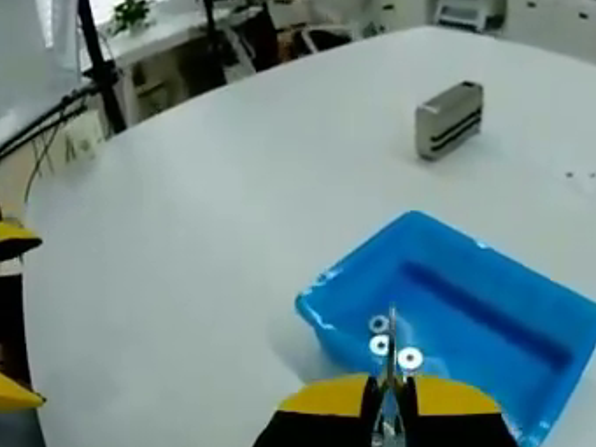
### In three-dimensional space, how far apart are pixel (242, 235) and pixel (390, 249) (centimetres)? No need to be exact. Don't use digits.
sixteen centimetres

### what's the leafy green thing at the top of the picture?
it's a plant.

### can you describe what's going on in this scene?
a gripper with yellow and black fingers is reaching over a blue bin on a big white table, with a few small silver rings in the bin. a silvery grey box with dark slots stands further back on the table. behind the table there's some clutter and a green plant.

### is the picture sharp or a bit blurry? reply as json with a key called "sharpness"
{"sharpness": "a bit blurry"}

